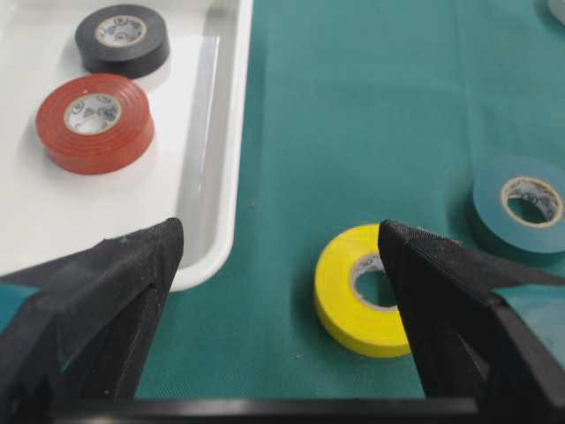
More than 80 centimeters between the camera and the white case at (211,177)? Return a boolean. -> False
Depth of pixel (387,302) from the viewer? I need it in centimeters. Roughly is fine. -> 32 centimeters.
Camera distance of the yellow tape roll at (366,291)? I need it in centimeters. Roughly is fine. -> 33 centimeters.
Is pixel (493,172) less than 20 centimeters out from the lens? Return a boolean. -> False
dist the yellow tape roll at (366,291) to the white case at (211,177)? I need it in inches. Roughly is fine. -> 5 inches.
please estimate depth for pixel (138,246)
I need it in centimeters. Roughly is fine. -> 13 centimeters.
